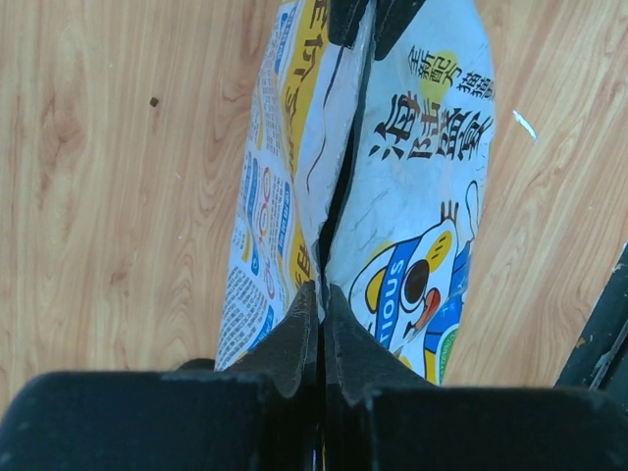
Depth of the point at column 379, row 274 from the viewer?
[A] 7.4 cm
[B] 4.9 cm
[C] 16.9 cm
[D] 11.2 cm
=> C
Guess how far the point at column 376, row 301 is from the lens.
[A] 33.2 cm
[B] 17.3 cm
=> B
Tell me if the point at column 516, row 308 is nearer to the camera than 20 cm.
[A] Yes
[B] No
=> B
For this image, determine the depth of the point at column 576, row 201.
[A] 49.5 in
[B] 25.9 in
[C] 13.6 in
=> C
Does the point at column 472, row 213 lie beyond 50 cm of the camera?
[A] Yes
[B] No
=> B
